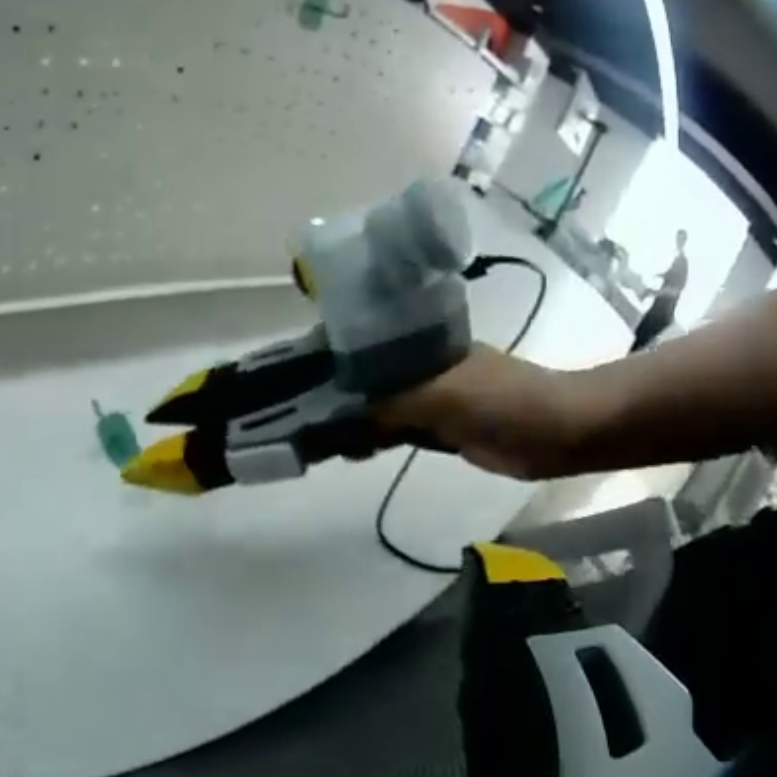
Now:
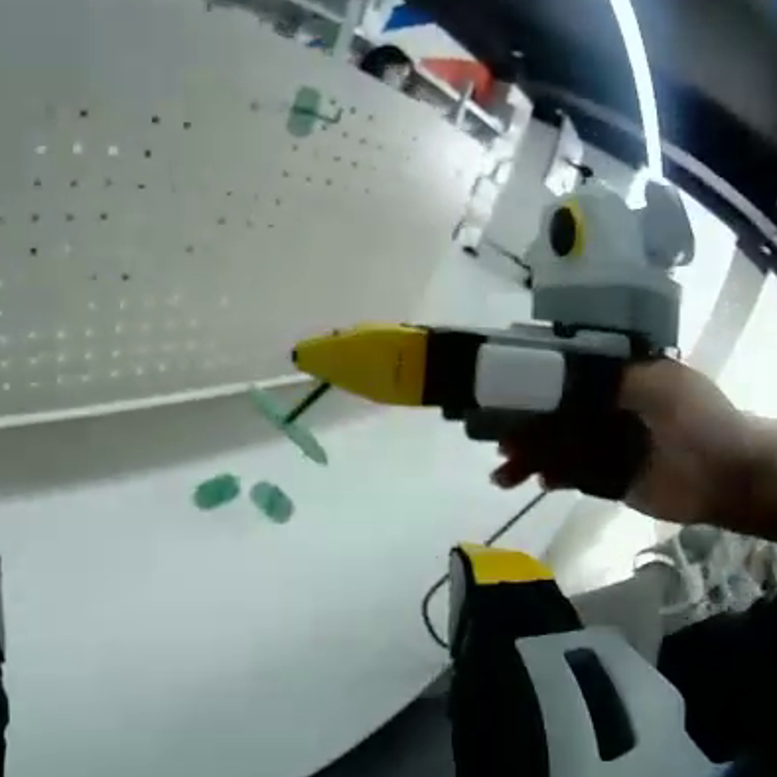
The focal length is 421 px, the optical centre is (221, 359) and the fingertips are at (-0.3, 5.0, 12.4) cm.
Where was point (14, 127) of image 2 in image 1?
[20, 30]
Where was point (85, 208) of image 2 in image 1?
[87, 103]
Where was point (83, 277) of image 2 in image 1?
[82, 172]
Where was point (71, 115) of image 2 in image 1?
[77, 19]
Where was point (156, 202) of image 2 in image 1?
[158, 98]
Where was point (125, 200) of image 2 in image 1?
[126, 97]
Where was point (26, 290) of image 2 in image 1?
[25, 186]
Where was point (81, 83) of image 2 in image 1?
out of view
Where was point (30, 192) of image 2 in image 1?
[33, 91]
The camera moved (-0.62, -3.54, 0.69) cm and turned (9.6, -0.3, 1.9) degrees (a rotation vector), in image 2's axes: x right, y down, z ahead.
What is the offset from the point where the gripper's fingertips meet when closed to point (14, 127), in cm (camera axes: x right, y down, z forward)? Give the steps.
Match in image 1: (20, 30)
Lens distortion: too large to triangulate
Depth by eye ≈ 21.8 cm
Right of the camera ≈ -13.4 cm
Down from the camera ≈ -15.1 cm
Offset = (right, down, depth) - fingertips = (-13.4, -15.1, 21.8) - (-0.3, 5.0, 12.4) = (-13.1, -20.1, 9.4) cm
Between the fingers? no
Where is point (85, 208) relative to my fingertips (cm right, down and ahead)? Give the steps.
Match in image 1: (87, 103)
Lens distortion: too large to triangulate
Depth by eye ≈ 28.0 cm
Right of the camera ≈ -9.8 cm
Down from the camera ≈ -11.0 cm
Offset = (right, down, depth) - fingertips = (-9.8, -11.0, 28.0) - (-0.3, 5.0, 12.4) = (-9.5, -16.0, 15.6) cm
Between the fingers? no
